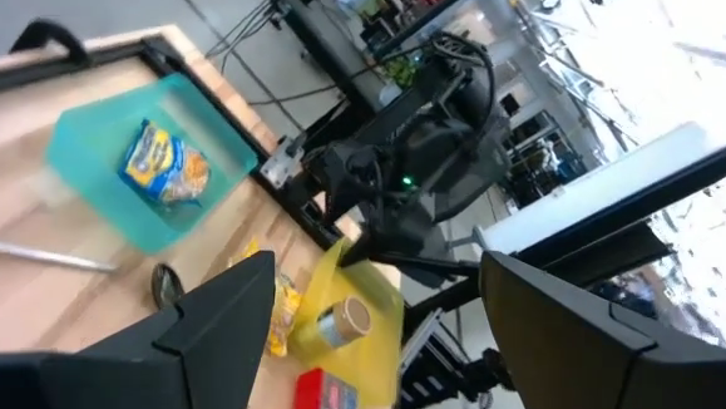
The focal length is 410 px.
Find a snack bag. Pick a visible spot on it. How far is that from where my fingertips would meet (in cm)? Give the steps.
Where the fingertips would meet: pixel (382, 267), depth ~ 11.0 cm
Snack bag: pixel (163, 167), depth ~ 54.7 cm
Forward = object depth - fingertip depth = 54.7 - 11.0 = 43.7 cm
Right of the fingertips ~ -25.4 cm
Down from the fingertips ~ -5.8 cm
Distance = sqrt(forward**2 + right**2 + down**2) = sqrt(43.7**2 + (-25.4)**2 + (-5.8)**2) = 50.9 cm
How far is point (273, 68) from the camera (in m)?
3.148
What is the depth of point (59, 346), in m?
0.373
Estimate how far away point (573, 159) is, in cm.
455.8
